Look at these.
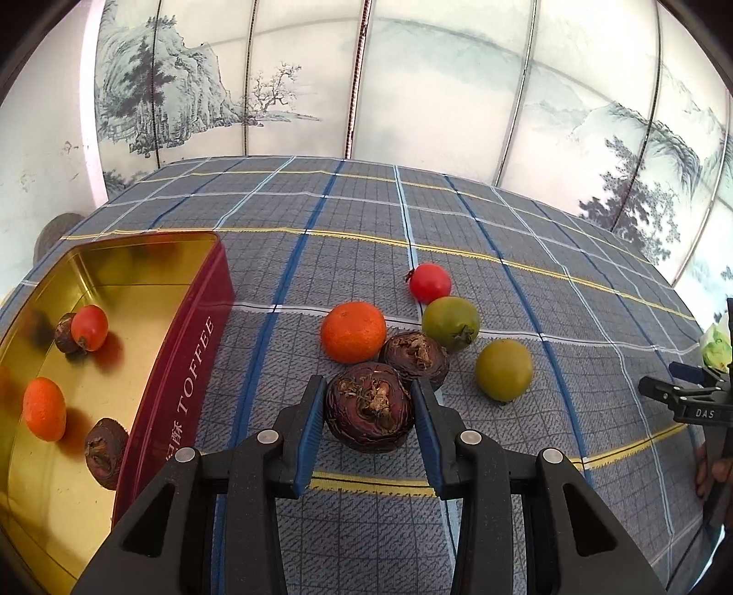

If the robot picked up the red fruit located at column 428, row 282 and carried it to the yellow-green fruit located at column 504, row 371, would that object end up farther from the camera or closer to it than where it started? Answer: Closer
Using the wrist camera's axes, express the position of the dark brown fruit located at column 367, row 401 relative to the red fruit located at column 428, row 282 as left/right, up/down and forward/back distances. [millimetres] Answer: Left 44 millimeters, down 53 millimeters, back 99 millimeters
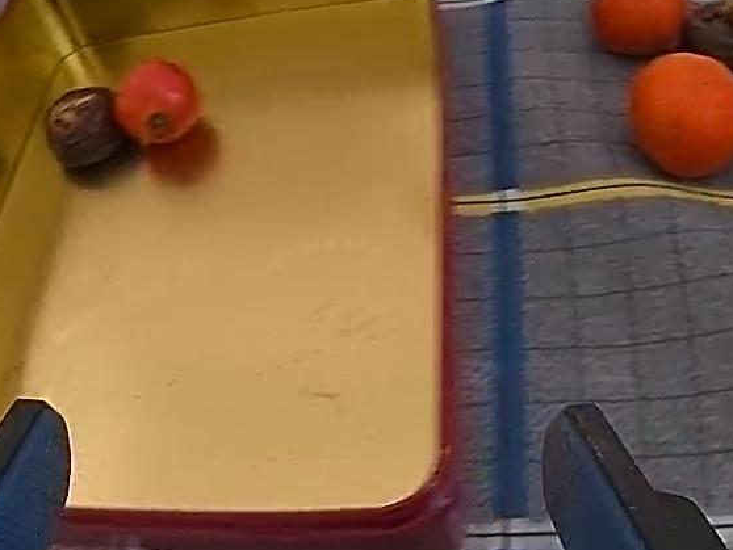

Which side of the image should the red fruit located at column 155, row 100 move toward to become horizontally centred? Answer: Right
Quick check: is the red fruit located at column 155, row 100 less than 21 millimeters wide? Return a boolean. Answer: False
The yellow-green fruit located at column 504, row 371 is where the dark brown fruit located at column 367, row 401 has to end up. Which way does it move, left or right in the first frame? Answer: Right
